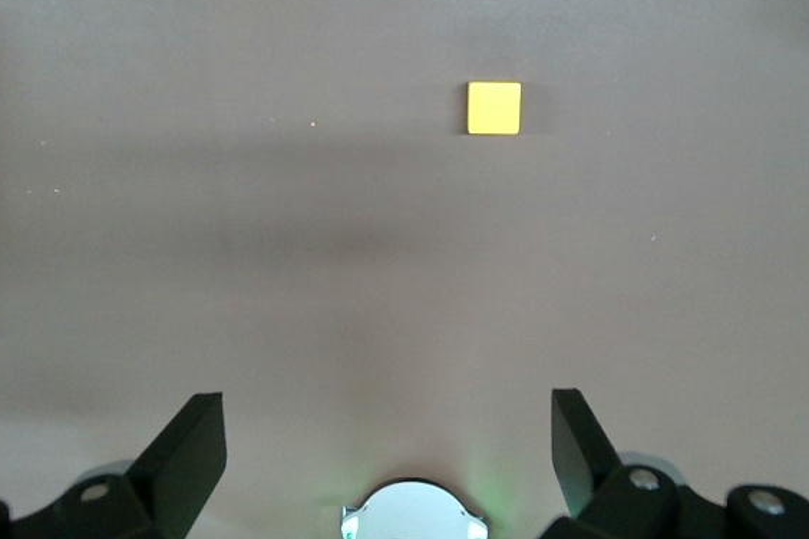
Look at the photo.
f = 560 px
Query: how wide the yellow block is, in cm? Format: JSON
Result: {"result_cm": 5.1}
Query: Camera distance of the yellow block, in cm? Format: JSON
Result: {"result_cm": 54.4}
